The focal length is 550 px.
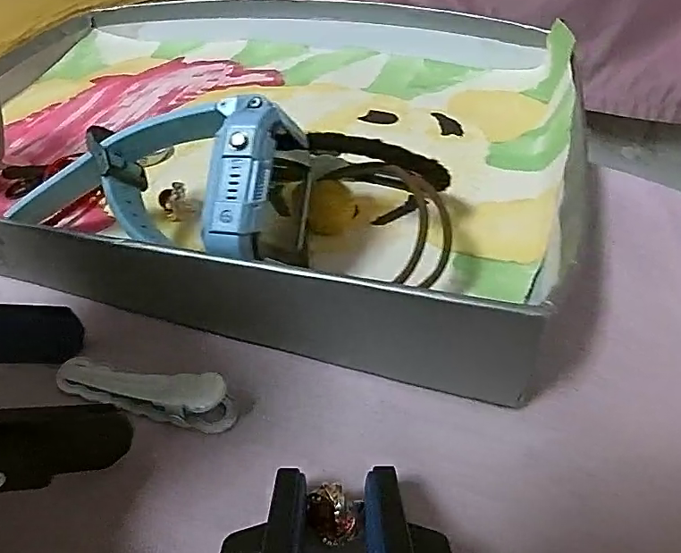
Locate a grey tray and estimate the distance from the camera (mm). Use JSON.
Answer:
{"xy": [323, 316], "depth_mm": 136}

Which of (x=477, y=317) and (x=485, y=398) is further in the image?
(x=485, y=398)

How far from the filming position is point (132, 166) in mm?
176

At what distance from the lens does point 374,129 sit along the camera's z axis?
0.810ft

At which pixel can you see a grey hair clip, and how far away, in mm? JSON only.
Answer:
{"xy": [154, 392], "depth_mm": 139}

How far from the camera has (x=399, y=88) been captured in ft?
0.930

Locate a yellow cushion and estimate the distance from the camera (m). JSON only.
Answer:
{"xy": [11, 12], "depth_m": 0.573}

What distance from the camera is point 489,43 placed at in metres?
0.303

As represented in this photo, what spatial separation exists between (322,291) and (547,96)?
7.63 inches

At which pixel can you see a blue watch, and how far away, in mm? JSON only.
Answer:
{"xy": [239, 182], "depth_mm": 137}

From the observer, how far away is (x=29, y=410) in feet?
0.364

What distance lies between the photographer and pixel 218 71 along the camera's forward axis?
311 mm

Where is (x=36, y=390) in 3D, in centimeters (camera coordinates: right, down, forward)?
(-9.3, 3.3, 14.7)

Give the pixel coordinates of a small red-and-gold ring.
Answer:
(330, 515)

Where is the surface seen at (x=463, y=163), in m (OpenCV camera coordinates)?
(0.051, -0.048, 0.225)

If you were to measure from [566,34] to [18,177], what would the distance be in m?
0.279

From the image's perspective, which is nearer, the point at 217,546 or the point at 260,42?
the point at 217,546

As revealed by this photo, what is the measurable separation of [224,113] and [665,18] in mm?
1177

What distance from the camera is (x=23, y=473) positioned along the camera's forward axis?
0.334 ft

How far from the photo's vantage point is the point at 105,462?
0.407 ft

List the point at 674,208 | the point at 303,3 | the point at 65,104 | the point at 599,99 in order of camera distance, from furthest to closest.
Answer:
the point at 599,99 > the point at 303,3 > the point at 65,104 > the point at 674,208

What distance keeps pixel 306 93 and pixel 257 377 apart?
179mm
